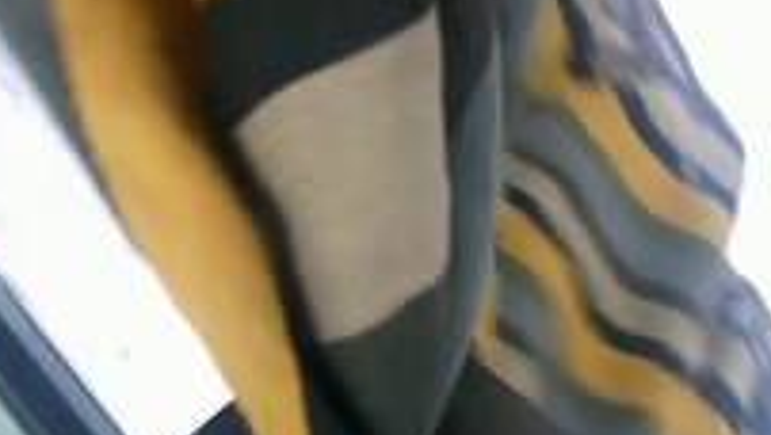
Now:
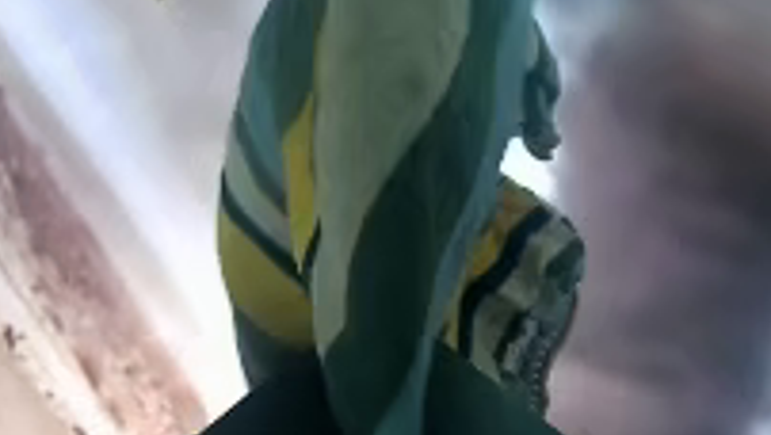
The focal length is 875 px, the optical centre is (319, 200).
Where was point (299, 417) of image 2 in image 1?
on the gripper
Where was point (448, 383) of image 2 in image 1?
on the gripper
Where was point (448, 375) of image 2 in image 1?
on the gripper
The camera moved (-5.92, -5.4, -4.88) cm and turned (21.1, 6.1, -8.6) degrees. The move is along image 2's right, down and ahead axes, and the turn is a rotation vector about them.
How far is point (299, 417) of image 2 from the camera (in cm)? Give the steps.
Match in image 1: it moves with the camera, so can't triangulate
Depth by eye: about 11.4 cm
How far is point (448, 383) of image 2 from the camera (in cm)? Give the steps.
Match in image 1: it moves with the camera, so can't triangulate
Depth by eye: about 12.7 cm
